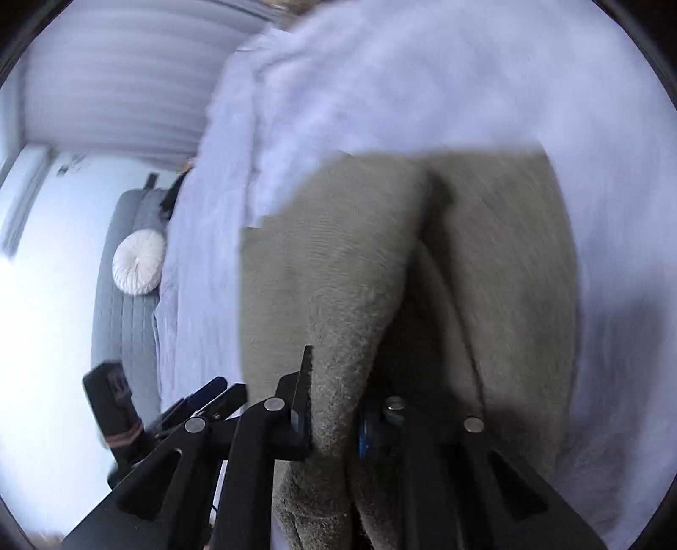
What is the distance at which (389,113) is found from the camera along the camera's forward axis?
0.185m

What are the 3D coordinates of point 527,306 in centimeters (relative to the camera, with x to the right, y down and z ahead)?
(8.8, 0.9, 9.0)

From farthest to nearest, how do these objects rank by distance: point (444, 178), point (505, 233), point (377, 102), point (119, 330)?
1. point (119, 330)
2. point (377, 102)
3. point (444, 178)
4. point (505, 233)

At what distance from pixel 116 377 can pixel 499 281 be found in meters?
0.305

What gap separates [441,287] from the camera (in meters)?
0.114

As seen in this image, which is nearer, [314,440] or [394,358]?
[314,440]

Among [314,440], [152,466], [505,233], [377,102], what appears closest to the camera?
[152,466]

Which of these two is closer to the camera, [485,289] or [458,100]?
[485,289]

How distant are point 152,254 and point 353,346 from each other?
1385 millimetres

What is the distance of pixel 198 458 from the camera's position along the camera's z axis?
56 millimetres

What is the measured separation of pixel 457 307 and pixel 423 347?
0.025 m

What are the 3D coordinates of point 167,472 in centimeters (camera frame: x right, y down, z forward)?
(-5.0, 5.7, 5.2)

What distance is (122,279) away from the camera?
3.392ft

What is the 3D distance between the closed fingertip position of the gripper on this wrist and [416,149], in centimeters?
16.2

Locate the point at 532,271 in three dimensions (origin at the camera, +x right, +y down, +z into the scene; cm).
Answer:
(9.2, -0.7, 9.1)

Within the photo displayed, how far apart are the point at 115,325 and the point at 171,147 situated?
136.3cm

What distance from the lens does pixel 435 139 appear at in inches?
6.22

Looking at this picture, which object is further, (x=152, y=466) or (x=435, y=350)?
(x=435, y=350)

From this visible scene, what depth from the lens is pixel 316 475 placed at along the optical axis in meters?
0.074

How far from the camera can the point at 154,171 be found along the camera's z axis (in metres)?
1.560

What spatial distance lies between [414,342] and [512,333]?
0.047 metres

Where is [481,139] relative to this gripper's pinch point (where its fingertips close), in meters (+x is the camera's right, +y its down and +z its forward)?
(0.101, -0.135, 0.002)

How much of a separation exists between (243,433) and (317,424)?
0.025 m

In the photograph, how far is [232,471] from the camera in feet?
0.165

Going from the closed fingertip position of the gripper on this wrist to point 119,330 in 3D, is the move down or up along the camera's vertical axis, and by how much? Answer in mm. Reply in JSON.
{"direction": "down", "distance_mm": 191}

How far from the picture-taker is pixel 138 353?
1.029 m

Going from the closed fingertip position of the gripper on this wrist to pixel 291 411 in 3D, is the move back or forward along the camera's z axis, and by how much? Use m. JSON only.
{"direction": "back", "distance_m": 0.048}
